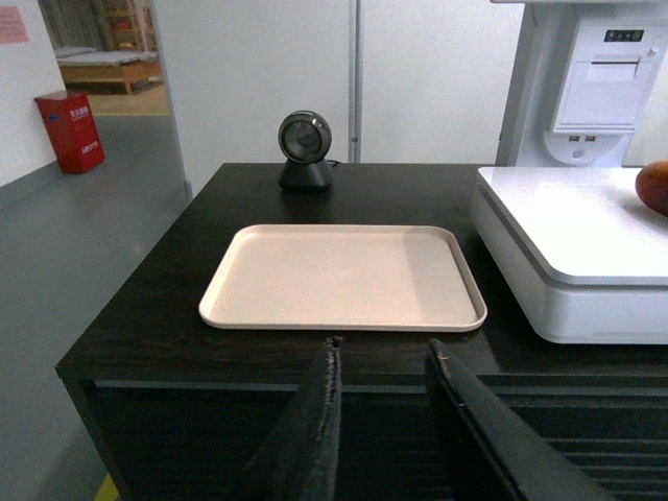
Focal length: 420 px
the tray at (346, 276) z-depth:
51 cm
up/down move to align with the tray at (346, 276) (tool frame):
down 21 cm
